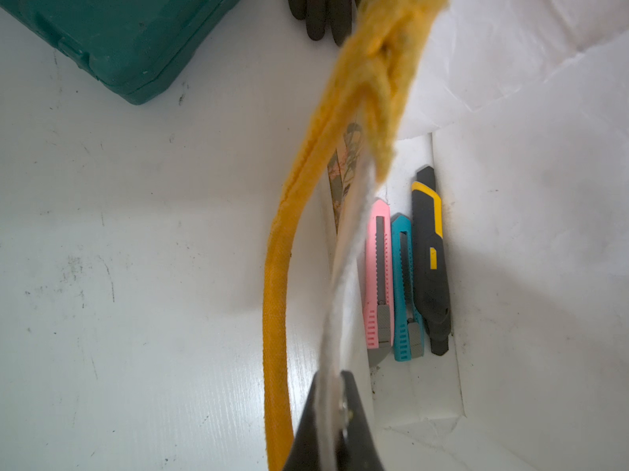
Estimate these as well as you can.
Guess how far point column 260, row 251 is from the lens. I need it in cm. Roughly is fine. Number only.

26

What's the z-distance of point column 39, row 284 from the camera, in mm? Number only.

228

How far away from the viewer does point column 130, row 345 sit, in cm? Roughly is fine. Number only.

24

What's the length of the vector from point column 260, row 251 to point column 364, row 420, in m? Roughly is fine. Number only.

0.20

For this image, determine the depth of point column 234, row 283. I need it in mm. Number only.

253

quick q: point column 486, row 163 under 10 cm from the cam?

No

